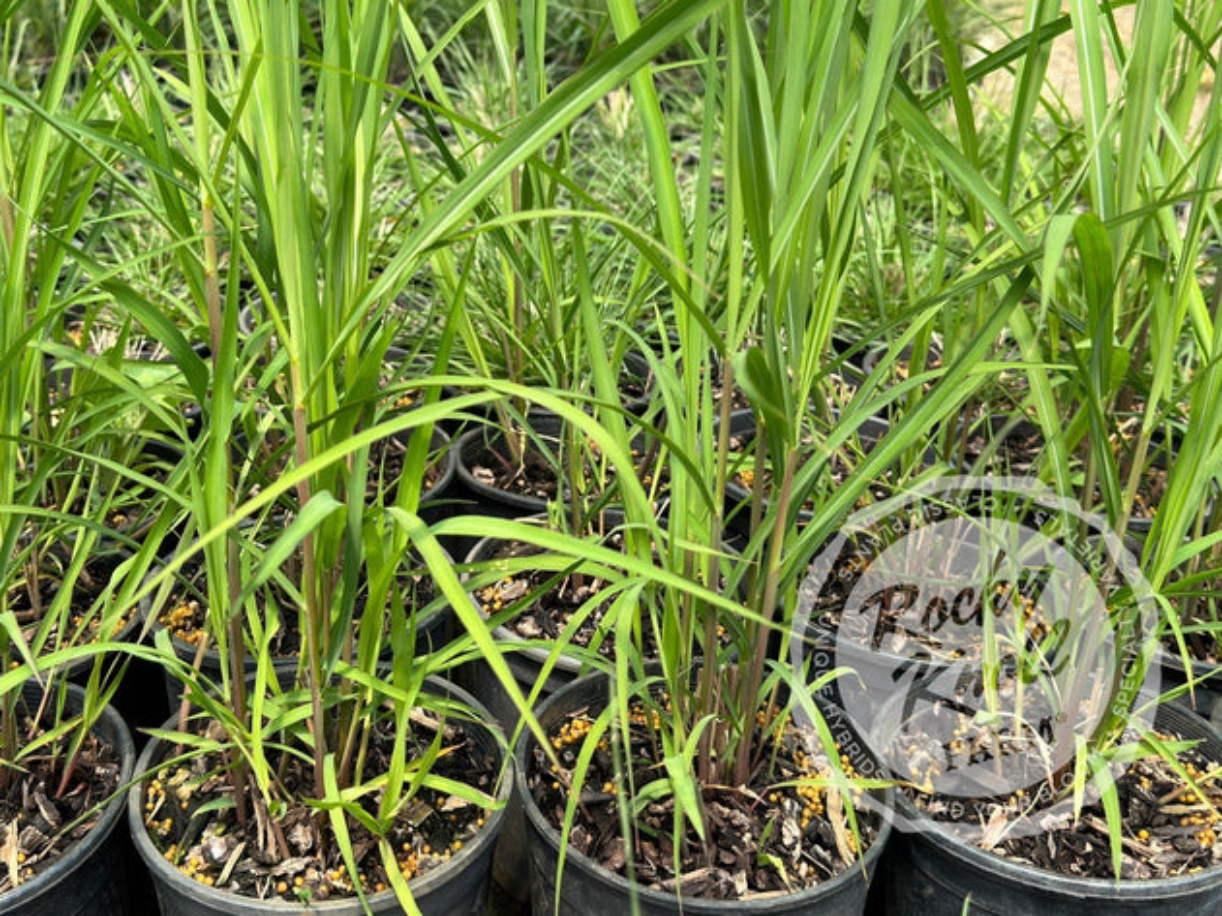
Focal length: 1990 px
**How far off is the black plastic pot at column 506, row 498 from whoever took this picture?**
roughly 133.6 centimeters

